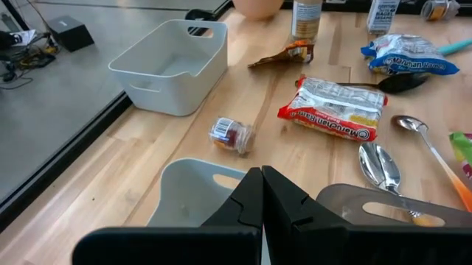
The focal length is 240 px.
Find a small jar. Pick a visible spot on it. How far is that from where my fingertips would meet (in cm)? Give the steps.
Where the fingertips would meet: at (260, 176), depth ≈ 11.0 cm
Small jar: at (231, 135), depth ≈ 31.1 cm
Ahead = object depth − fingertip depth = 31.1 − 11.0 = 20.1 cm
Right of the fingertips ≈ -1.8 cm
Down from the fingertips ≈ -1.9 cm
Distance = √(ahead² + right² + down²) = √(20.1² + (-1.8)² + (-1.9)²) = 20.3 cm
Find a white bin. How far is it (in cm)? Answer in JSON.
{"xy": [171, 67], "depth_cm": 49.9}
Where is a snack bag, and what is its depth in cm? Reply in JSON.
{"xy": [403, 54], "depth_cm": 37.5}
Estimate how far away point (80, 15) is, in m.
3.47
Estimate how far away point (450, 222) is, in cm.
24.3
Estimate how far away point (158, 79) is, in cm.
33.9
